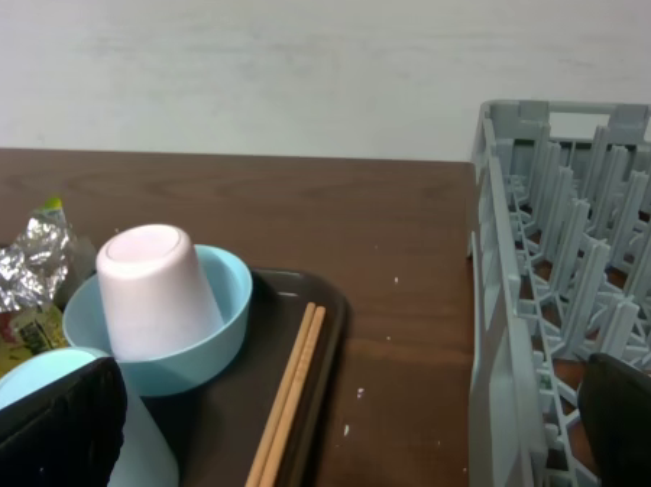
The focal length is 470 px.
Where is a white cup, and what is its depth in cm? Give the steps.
Location: (158, 296)
Opposite edges: (131, 228), (173, 353)
Size in pixels = √((173 - 131)² + (353 - 228)²) = 132 px
Real size ≈ 8.3 cm
Depth = focal length × real size / size in pixels = 470 × 8.3 / 132 = 29.6 cm
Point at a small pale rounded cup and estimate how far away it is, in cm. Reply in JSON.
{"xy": [177, 372], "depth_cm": 28.2}
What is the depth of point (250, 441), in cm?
27.0
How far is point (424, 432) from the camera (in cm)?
27.4
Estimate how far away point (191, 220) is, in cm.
49.8
